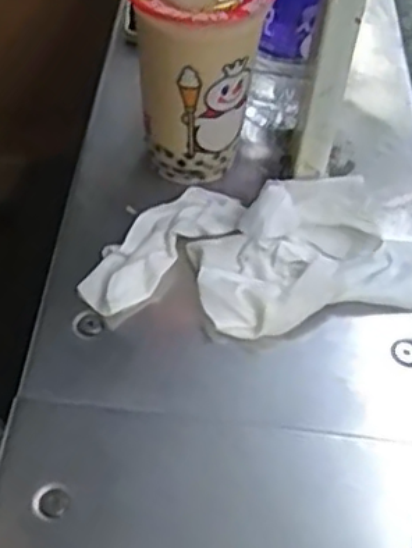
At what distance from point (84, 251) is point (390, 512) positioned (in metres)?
0.220

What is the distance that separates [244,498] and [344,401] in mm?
76

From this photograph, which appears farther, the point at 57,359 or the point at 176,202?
the point at 176,202

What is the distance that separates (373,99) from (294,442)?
0.296 m

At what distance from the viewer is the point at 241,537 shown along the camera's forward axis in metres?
0.386

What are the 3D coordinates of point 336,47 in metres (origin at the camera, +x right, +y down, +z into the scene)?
(0.073, -0.128, 0.451)

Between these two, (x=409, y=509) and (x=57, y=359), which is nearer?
(x=409, y=509)

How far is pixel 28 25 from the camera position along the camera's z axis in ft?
3.170

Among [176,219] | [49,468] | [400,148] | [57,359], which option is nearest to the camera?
[49,468]

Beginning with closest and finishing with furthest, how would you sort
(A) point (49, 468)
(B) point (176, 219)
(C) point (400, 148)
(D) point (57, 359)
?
(A) point (49, 468)
(D) point (57, 359)
(B) point (176, 219)
(C) point (400, 148)

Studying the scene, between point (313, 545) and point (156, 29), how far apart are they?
27.3 centimetres

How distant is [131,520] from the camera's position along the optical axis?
0.386m

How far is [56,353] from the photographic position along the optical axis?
0.443 metres

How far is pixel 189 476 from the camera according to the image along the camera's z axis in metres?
0.403

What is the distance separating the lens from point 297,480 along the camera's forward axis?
1.328 ft

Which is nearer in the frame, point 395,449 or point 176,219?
point 395,449

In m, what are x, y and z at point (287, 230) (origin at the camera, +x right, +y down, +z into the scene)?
(0.048, -0.027, 0.486)

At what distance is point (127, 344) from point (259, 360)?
74 mm

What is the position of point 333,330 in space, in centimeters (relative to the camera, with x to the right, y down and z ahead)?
(7.0, 3.1, 46.3)

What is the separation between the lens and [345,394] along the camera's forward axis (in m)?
0.436

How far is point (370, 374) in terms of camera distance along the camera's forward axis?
1.461 ft

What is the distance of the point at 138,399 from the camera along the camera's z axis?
1.400 ft

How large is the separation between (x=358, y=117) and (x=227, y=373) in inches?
9.59
